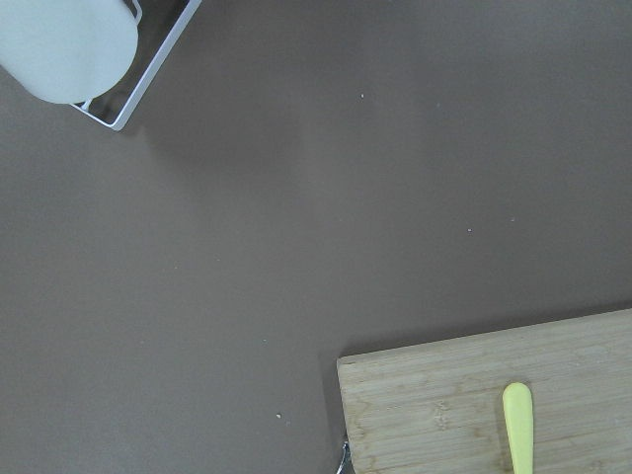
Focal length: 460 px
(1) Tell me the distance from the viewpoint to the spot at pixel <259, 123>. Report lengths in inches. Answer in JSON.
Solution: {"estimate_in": 13.9}
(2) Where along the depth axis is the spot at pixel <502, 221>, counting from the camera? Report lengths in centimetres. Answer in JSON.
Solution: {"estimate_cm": 36.2}
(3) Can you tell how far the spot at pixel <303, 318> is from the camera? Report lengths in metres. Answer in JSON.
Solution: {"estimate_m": 0.354}
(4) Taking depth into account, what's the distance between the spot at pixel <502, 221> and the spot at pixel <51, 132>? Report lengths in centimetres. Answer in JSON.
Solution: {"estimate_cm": 35.2}
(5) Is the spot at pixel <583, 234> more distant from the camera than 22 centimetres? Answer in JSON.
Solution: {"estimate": true}
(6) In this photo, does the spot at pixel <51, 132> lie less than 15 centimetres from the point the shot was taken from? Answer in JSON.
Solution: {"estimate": false}
